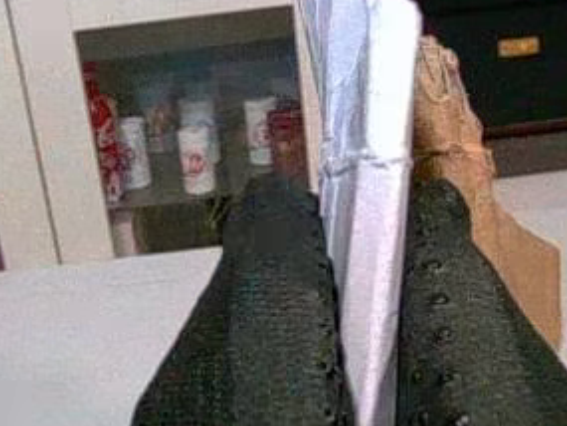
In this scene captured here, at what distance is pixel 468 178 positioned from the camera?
113 millimetres

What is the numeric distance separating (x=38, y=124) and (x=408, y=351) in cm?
85.9

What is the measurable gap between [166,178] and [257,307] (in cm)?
89.1

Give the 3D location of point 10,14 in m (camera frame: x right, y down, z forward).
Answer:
(-0.286, -0.208, 0.830)

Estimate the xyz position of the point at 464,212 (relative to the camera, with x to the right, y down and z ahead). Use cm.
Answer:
(2.0, 0.0, 8.8)

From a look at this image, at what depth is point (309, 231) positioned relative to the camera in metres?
0.081

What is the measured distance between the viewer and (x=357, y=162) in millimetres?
79

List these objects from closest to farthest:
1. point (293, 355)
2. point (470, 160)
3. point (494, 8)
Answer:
1. point (293, 355)
2. point (470, 160)
3. point (494, 8)

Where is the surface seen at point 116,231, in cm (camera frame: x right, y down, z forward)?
(-19.4, 2.1, 93.9)

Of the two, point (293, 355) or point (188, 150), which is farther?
point (188, 150)

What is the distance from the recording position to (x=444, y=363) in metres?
0.065

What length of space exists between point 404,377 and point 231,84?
85.3 cm

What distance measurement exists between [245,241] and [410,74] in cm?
2.5

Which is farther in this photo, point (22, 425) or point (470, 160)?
point (22, 425)

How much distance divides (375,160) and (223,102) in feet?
2.786

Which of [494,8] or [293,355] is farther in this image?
[494,8]

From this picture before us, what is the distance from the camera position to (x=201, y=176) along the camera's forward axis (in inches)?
37.01

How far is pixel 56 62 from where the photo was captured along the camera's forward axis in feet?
2.794

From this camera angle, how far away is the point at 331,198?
0.272 feet

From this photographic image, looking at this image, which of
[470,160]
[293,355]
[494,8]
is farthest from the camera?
[494,8]

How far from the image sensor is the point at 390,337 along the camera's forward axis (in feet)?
0.236

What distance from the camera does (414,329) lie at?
70 millimetres
